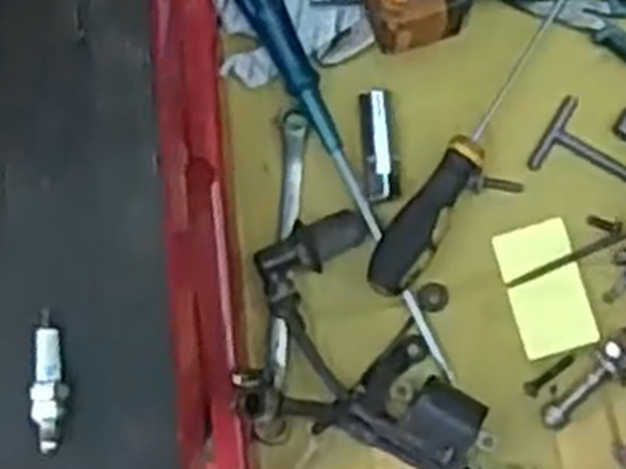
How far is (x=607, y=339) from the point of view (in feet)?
2.098

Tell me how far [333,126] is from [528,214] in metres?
0.125

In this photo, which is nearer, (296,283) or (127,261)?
(127,261)

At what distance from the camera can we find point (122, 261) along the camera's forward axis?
51.8cm

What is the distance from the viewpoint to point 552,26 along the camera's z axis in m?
0.654

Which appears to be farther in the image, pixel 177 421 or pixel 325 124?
pixel 325 124

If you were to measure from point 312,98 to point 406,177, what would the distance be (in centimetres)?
7.2

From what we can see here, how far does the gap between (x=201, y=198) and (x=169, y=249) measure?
0.376 ft

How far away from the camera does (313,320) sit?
684 millimetres

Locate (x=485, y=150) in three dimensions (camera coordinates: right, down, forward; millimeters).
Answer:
(99, -49, 658)

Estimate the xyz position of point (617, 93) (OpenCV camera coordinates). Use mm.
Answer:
(175, -81, 650)

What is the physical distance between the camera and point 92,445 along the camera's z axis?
1.724 ft

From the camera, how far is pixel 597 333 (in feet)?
2.114

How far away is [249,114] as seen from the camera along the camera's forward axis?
0.688 m

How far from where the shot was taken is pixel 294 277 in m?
0.684

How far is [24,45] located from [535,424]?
0.342m

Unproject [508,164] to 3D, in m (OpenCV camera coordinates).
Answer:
(0.113, -0.040, 0.662)

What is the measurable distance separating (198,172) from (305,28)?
0.360 feet

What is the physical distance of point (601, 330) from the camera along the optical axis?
2.107 ft

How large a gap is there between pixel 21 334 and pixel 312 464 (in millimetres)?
207

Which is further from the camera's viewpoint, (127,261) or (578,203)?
(578,203)
